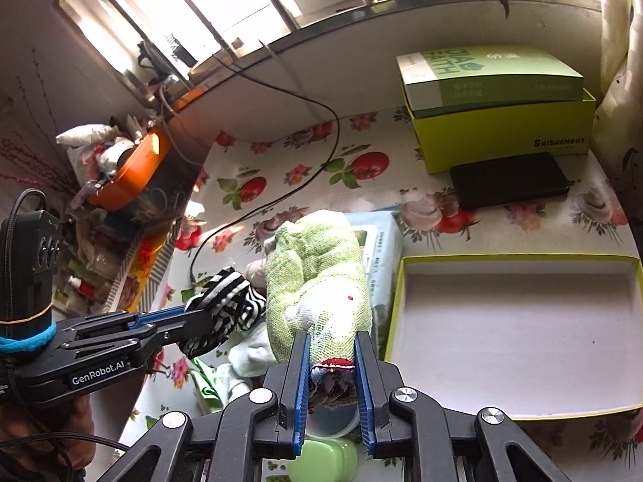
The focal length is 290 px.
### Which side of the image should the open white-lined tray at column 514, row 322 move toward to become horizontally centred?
left

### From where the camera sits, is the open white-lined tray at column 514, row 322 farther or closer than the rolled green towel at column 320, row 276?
farther

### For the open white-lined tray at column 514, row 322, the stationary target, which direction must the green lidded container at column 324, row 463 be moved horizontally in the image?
right

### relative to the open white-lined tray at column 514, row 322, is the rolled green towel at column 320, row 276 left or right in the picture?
left

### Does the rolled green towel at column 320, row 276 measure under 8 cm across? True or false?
True

